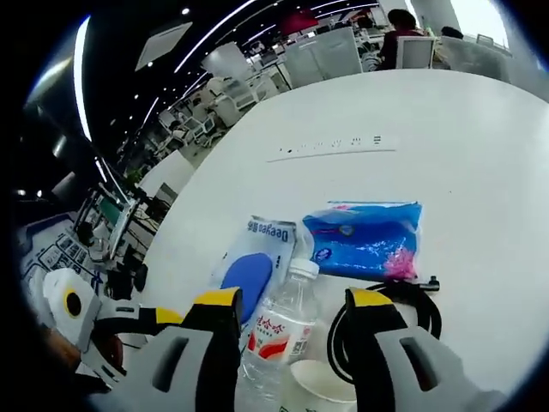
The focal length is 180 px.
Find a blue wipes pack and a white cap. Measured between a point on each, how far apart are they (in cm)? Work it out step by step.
Blue wipes pack: at (364, 240), depth ≈ 19.4 cm
White cap: at (305, 268), depth ≈ 18.8 cm
Gap in the image plane ≈ 7.4 cm
Depth gap = 19.4 - 18.8 = 0.6 cm
Distance = sqrt(gap in the image plane^2 + depth gap^2) = sqrt(7.4^2 + 0.6^2) = 7.4 cm
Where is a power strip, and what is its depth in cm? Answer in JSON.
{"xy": [380, 142], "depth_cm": 30.9}
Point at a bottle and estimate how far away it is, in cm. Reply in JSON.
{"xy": [288, 312], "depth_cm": 15.9}
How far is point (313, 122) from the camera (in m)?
0.474
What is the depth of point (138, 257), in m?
1.440
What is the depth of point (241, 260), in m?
0.276
